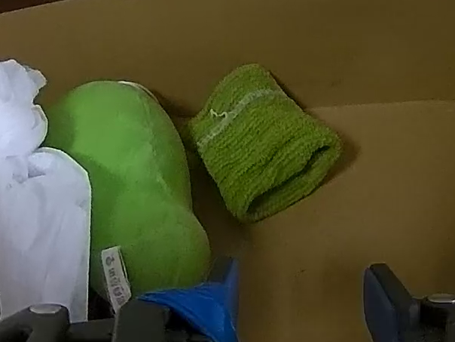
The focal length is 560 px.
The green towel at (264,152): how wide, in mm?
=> Probably around 67 millimetres.
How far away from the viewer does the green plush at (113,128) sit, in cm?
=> The green plush at (113,128) sits about 22.8 centimetres away.
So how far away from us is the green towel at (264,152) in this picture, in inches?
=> Looks like 10.2 inches.
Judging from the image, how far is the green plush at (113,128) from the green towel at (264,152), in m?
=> Straight line: 0.070 metres.
